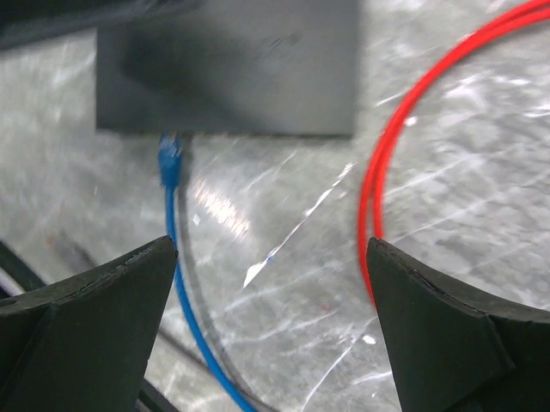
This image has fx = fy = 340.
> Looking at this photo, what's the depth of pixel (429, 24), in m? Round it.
around 0.20 m
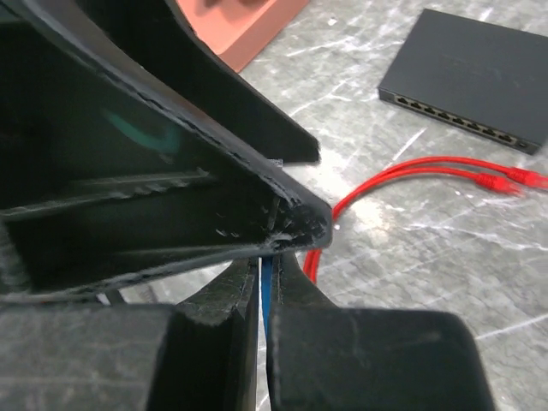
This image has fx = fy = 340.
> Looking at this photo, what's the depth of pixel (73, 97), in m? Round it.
around 0.07 m
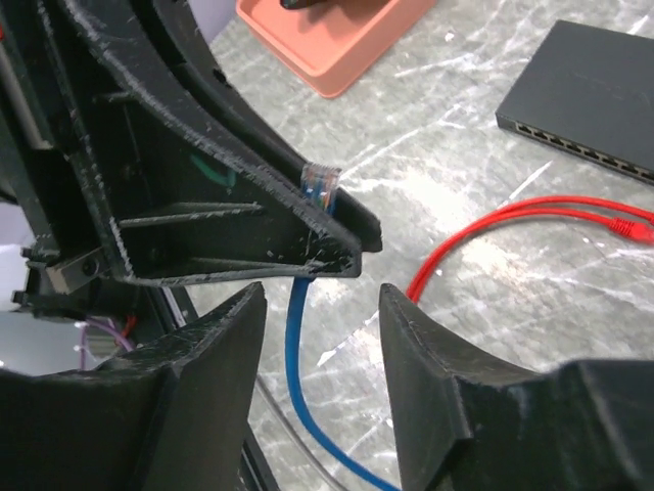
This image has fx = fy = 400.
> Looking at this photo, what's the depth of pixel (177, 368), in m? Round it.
around 0.07 m
